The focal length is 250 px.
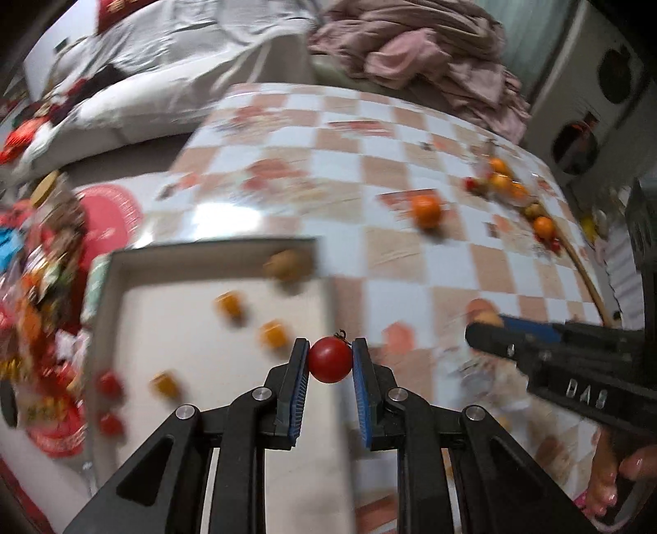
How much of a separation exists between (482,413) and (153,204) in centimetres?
34.6

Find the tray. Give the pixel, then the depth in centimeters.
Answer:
(213, 263), 21.3 centimeters

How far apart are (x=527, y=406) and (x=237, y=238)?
34.1cm

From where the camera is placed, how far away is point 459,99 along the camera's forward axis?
25.37 inches

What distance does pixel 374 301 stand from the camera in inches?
8.83

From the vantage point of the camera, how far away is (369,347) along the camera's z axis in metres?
0.206

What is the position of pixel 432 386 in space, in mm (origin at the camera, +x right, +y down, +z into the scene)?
(88, 93, 195)

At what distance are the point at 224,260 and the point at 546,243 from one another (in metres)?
0.462

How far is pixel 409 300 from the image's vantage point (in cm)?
22.9

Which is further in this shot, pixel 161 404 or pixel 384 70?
pixel 384 70

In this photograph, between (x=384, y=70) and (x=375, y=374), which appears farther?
(x=384, y=70)

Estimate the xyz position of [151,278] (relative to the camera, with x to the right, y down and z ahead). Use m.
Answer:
(-0.175, -0.002, 0.202)

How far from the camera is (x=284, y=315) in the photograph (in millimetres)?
206

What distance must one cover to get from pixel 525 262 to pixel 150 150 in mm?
1669

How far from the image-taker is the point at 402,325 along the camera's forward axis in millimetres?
217

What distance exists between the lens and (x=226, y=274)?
0.215 metres

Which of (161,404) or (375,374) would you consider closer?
(375,374)

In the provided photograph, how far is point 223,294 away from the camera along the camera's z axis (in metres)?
0.187

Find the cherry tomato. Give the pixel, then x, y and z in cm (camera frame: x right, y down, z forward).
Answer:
(329, 360), at (-0.1, 3.5, 10.8)
